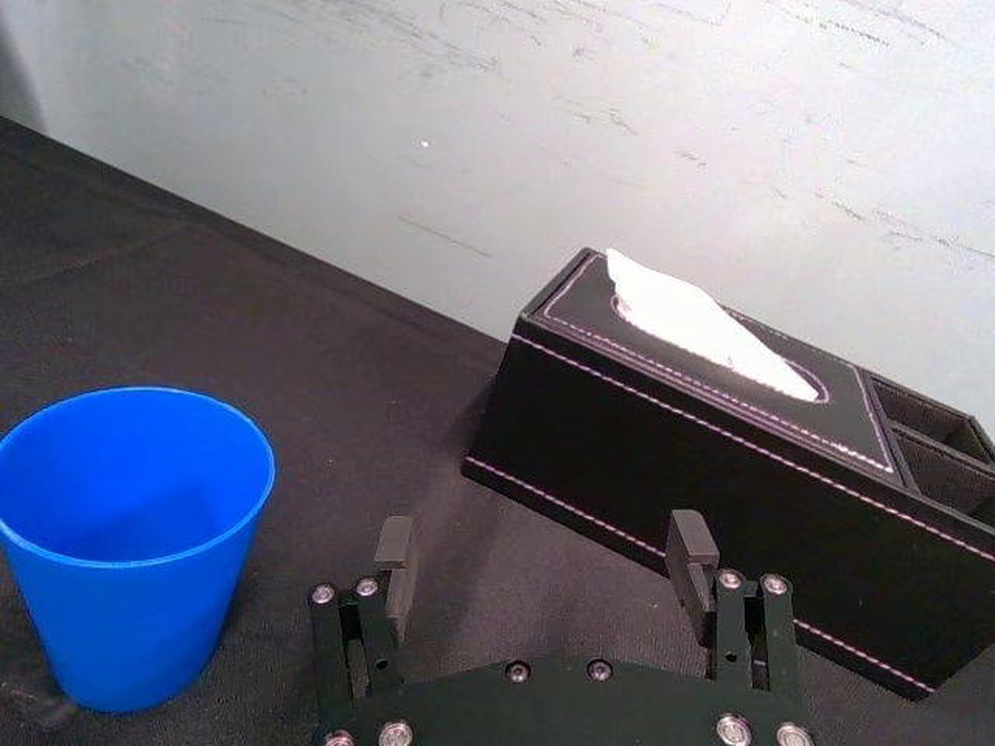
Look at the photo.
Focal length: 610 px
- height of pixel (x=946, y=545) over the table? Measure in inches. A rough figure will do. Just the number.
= 3
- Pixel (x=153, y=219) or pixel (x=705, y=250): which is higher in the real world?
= pixel (x=705, y=250)
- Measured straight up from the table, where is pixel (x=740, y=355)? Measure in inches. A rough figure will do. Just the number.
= 4
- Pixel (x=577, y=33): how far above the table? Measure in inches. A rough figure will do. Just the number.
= 8
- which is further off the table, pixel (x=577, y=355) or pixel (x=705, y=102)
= pixel (x=705, y=102)
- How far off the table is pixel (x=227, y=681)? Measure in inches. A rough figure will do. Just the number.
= 0
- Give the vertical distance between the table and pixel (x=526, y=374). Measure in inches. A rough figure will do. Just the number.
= 3
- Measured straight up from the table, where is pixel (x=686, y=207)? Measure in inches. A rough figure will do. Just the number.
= 3
